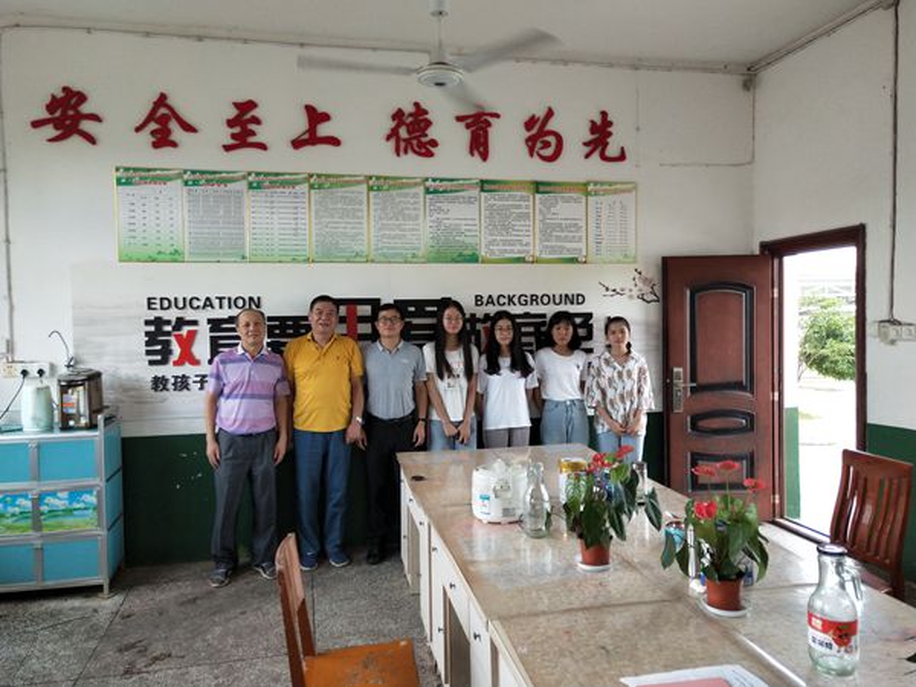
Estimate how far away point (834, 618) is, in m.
1.39
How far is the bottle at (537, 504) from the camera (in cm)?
234.4
